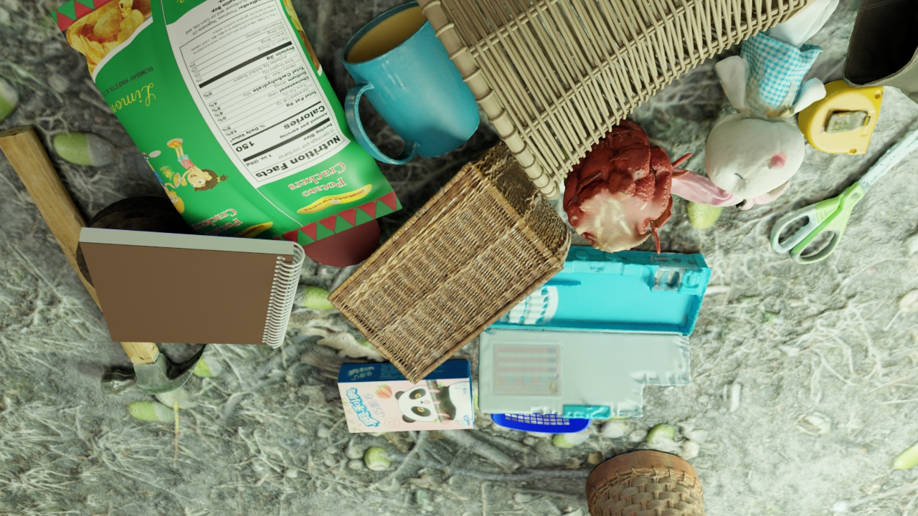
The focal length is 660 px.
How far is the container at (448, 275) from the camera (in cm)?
58.9
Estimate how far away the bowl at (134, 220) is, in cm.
63.6
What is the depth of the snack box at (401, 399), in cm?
77.9
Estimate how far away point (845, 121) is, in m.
0.552
